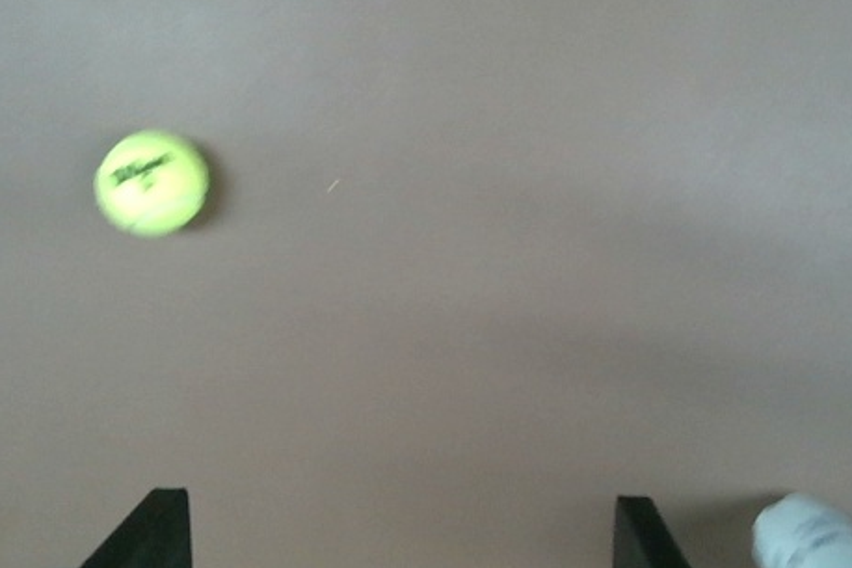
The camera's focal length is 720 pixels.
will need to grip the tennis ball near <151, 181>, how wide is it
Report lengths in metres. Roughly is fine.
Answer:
0.07
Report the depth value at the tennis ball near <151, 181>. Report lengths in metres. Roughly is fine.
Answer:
0.47
